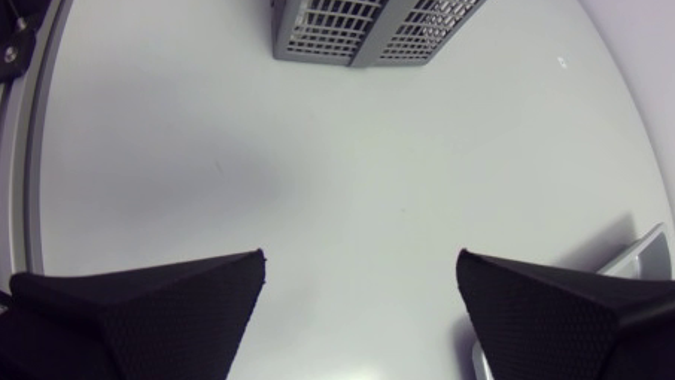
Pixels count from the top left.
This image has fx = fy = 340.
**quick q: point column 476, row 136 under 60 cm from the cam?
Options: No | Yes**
Yes

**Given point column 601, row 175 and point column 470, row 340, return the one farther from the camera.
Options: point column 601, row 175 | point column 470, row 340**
point column 601, row 175

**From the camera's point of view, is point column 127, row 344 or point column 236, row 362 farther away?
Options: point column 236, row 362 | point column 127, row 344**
point column 236, row 362

